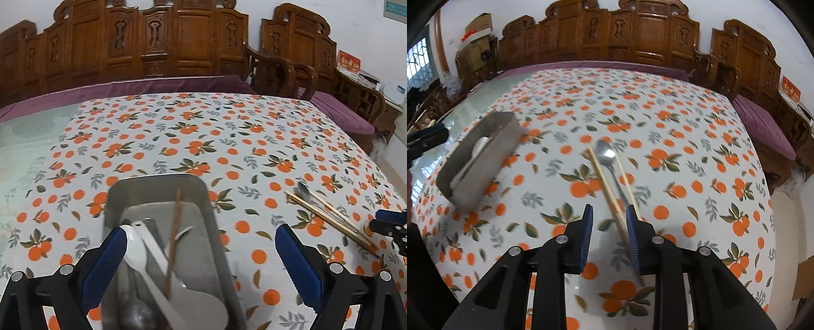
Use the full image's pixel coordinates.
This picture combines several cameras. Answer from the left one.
> Order the white ladle spoon at (x=199, y=309) and the orange-print tablecloth at (x=202, y=134) by distance to the camera: which is closest?
white ladle spoon
> Straight-line distance, the orange-print tablecloth at (x=202, y=134) to the metal spoon at (x=137, y=322)? Give it in centimetres. No need to be exact. Number only.
37
> The spot at pixel (x=176, y=76) and the metal spoon at (x=137, y=322): which of them is farther from the lens?
spot at pixel (x=176, y=76)
> What depth does the camera see the steel spoon at (x=306, y=192) at? Give it in centimetres. No need to be exact. Number only.
30
> How far would I have to move to get from the steel spoon at (x=306, y=192) to the metal tray at (x=204, y=227) in a straight line? Give it in centimetres. No need to be exact. Number only.
18
